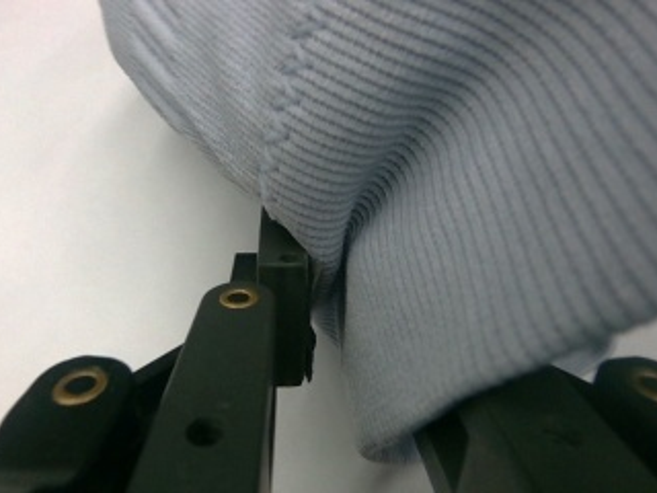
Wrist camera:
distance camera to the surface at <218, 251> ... 5in
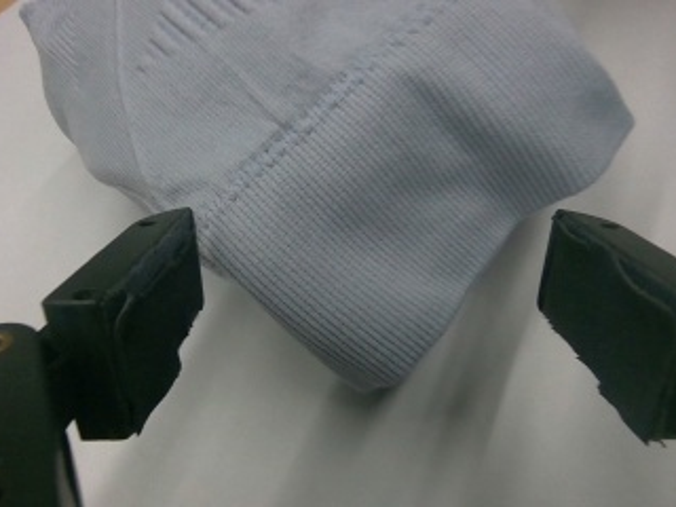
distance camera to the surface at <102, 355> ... 3in
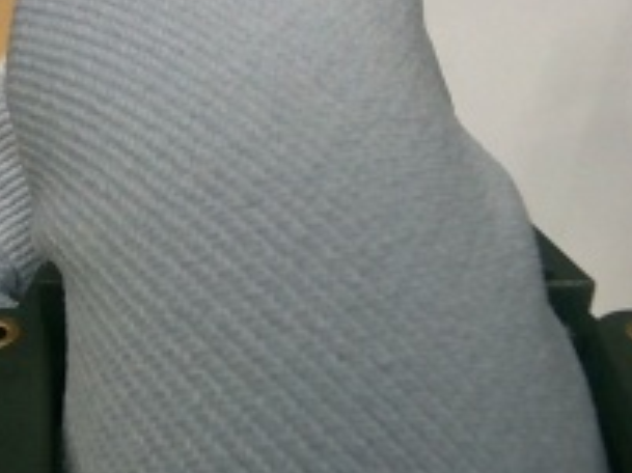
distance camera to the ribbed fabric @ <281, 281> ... 3in
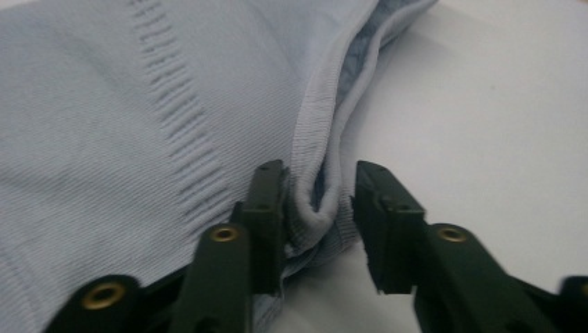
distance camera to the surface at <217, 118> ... 5in
